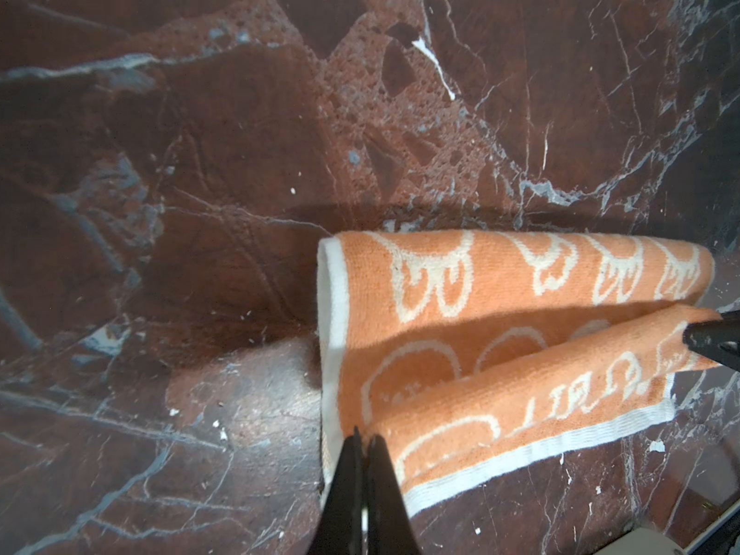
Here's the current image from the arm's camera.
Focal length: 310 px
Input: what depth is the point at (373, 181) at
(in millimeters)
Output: 128 mm.
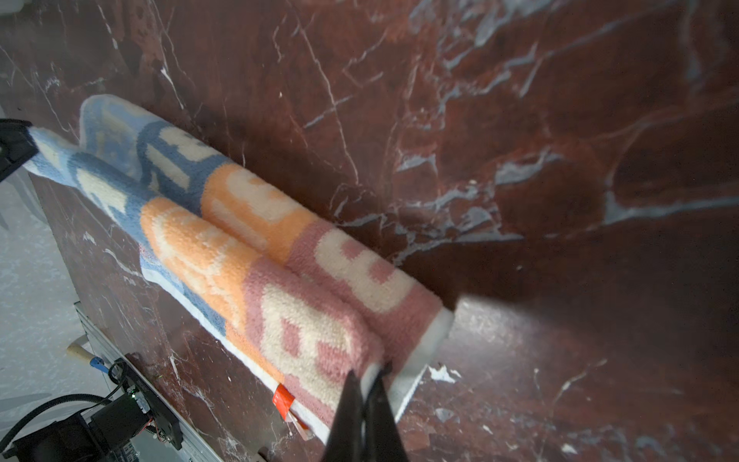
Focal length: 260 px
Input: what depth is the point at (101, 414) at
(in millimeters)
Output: 403 mm.
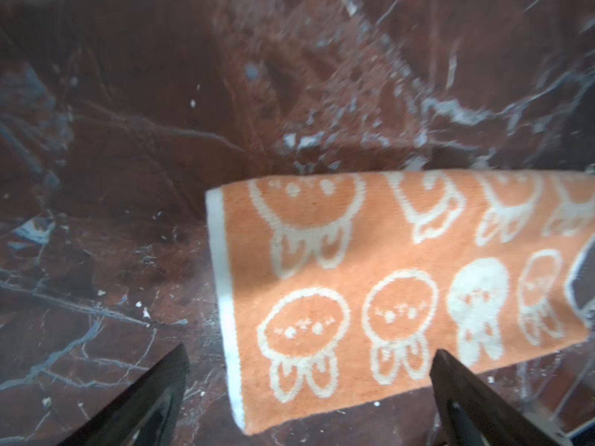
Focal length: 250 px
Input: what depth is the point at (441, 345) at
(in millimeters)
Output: 154 mm.
